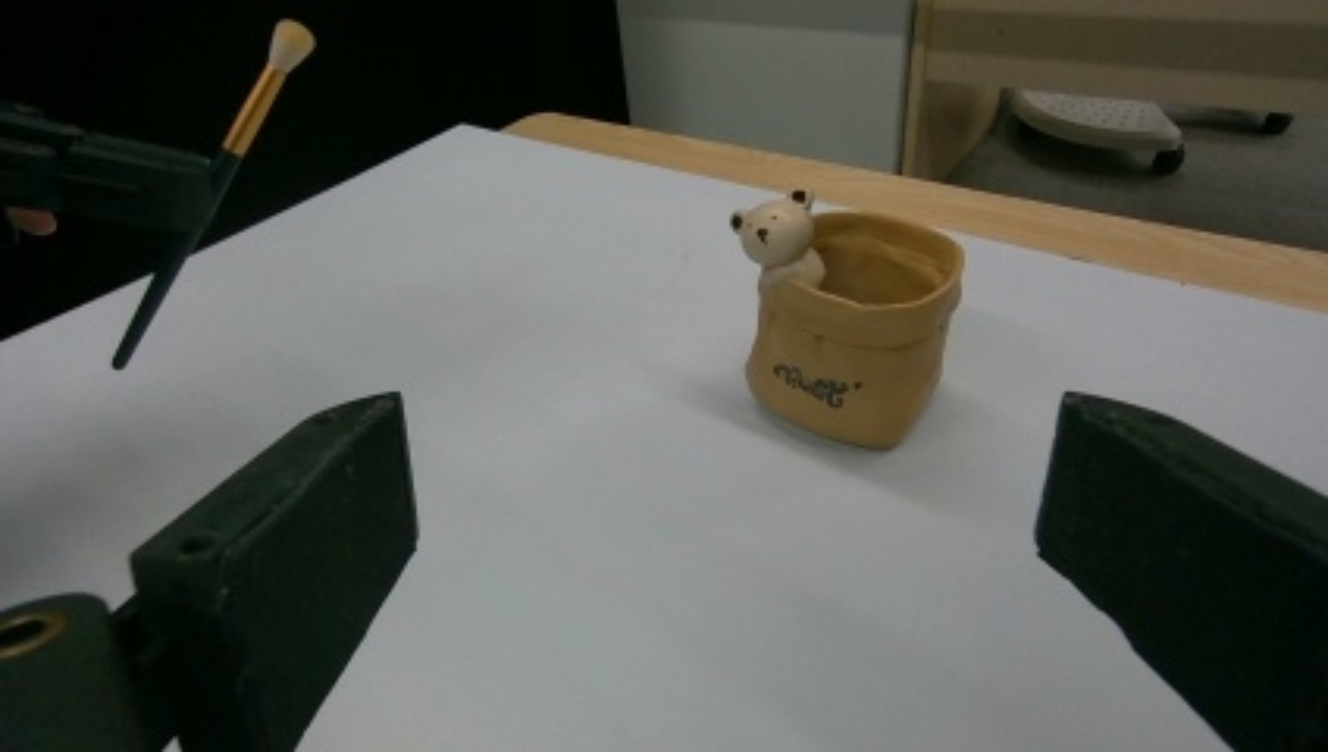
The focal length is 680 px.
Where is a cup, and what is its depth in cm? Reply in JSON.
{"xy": [856, 327], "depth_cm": 24.8}
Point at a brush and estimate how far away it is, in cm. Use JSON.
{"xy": [217, 170], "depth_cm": 25.1}
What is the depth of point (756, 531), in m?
0.266
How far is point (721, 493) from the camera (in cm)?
28.3
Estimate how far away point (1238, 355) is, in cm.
30.4
